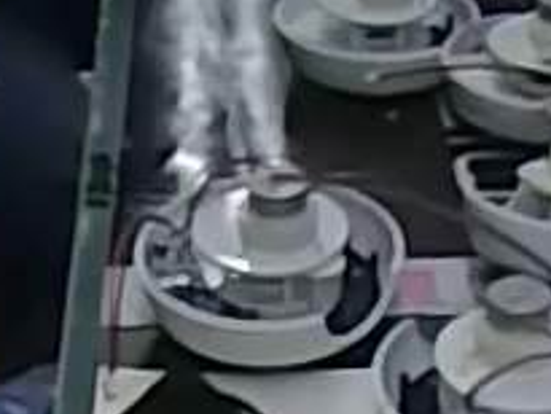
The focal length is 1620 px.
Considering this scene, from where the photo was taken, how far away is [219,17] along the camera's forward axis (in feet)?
2.84

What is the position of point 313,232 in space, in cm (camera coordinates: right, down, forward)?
(1.4, 1.0, 61.9)

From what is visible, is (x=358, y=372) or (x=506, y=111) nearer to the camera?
(x=358, y=372)

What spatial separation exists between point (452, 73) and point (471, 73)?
13 mm

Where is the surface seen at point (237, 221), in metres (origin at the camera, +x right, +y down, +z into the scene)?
(-0.014, 0.006, 0.634)

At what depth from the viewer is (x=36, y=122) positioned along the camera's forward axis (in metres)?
1.16

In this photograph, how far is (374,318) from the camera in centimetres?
64.4

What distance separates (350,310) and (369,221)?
37 mm

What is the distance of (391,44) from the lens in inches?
31.03

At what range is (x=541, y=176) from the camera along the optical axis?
661 mm

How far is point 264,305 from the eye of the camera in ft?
2.04

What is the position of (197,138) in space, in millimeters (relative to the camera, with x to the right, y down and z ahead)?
(-38, -34, 805)

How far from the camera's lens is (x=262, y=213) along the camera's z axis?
623mm

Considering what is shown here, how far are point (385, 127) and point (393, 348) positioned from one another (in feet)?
0.73

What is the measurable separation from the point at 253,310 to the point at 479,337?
0.304ft

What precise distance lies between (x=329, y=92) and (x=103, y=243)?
0.501ft

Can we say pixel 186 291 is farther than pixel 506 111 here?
No

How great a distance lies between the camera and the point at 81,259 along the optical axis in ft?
2.33

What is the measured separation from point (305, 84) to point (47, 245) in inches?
18.71

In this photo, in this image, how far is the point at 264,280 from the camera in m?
0.63
